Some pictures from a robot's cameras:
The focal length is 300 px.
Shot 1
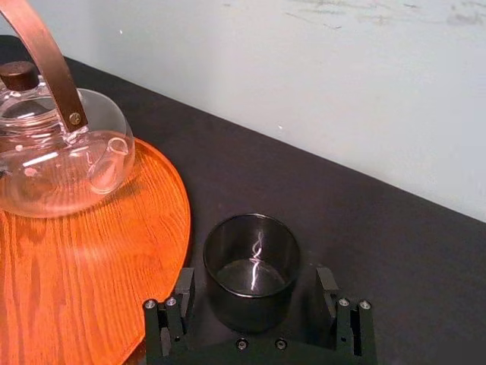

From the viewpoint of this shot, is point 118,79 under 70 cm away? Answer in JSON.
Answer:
{"result": true}
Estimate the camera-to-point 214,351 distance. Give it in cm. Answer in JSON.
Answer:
{"result_cm": 12.0}
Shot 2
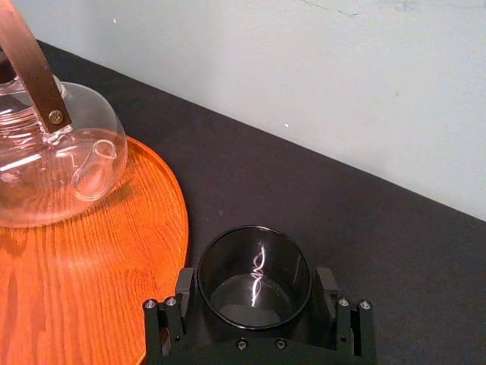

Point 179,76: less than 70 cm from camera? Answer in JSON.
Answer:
{"result": true}
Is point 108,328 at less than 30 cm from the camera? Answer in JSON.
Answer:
{"result": true}
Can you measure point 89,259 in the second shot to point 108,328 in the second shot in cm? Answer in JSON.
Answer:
{"result_cm": 6.1}
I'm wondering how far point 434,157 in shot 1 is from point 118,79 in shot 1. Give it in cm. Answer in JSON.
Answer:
{"result_cm": 49.6}
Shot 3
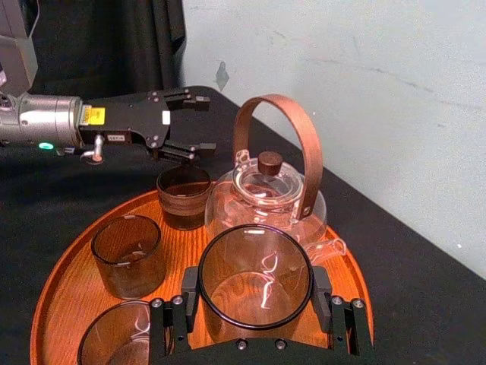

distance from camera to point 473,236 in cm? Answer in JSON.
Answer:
{"result_cm": 36.1}
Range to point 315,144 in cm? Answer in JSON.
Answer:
{"result_cm": 25.8}
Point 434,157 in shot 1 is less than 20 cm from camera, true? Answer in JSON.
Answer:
{"result": false}
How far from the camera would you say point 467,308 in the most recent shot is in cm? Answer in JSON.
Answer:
{"result_cm": 32.2}
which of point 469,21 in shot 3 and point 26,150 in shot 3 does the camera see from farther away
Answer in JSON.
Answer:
{"result": "point 26,150 in shot 3"}
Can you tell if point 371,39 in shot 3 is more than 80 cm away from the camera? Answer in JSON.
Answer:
{"result": false}
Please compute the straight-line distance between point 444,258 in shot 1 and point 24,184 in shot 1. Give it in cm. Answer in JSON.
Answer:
{"result_cm": 37.1}
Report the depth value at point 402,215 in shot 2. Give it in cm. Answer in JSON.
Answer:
{"result_cm": 28.0}
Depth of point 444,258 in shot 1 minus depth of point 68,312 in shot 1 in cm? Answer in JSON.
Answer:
{"result_cm": 4.3}
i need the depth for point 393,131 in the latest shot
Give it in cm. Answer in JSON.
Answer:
{"result_cm": 41.4}
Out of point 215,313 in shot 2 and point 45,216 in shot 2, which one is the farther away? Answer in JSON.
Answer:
{"result": "point 45,216 in shot 2"}
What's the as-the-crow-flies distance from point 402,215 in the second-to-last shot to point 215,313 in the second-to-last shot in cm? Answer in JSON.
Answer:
{"result_cm": 20.7}
